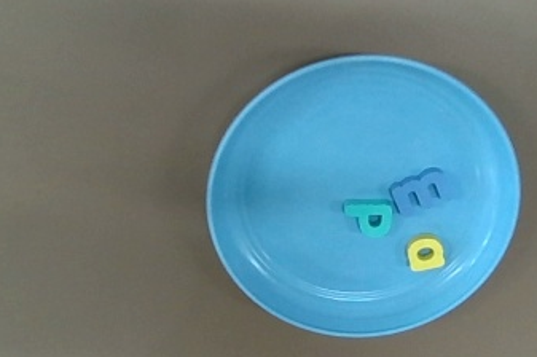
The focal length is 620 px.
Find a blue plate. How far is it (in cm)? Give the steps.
Pixel: (352, 125)
Edge pixels: (207, 196), (518, 196)
Apparent span = 518 - 207 = 311 px
True span ≈ 19.6 cm
Depth = focal length × true span / apparent span = 620 × 19.6 / 311 = 39.1 cm
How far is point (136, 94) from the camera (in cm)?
38.9
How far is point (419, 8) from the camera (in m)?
0.365
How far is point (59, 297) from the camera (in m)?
0.454
